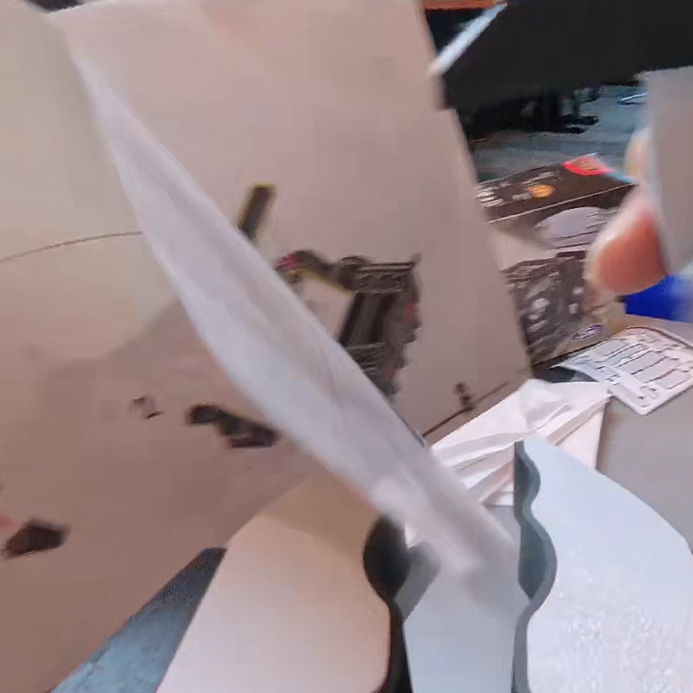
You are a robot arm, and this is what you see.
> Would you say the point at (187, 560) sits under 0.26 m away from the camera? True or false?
true
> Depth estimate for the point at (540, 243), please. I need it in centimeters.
47.4 cm
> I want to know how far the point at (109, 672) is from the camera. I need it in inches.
2.9 in
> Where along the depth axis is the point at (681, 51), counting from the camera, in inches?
4.0 in
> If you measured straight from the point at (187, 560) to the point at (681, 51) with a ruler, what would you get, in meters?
0.167 m
